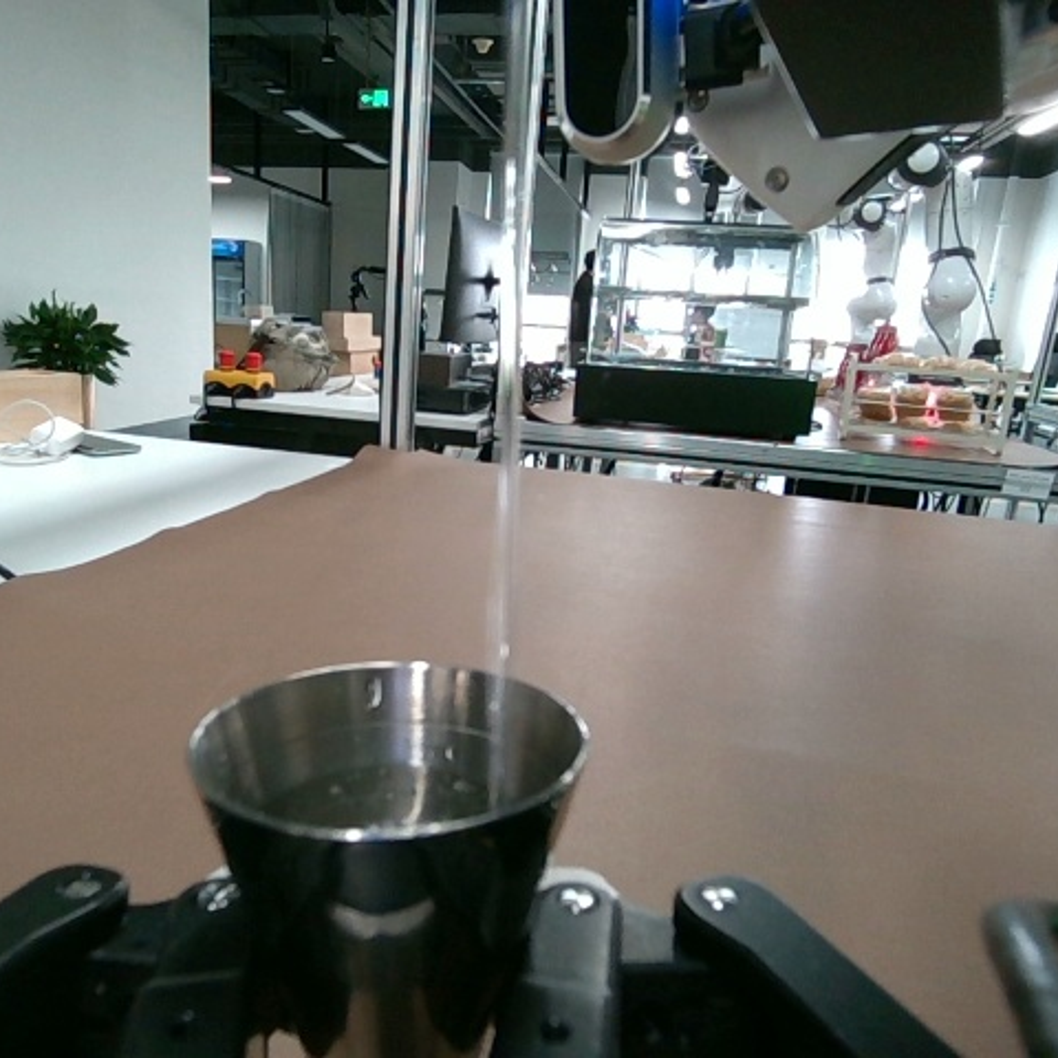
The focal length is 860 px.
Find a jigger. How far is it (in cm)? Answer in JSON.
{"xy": [384, 799], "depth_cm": 16.8}
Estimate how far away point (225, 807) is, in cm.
12.1
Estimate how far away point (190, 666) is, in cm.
48.7
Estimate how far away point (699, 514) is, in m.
0.975
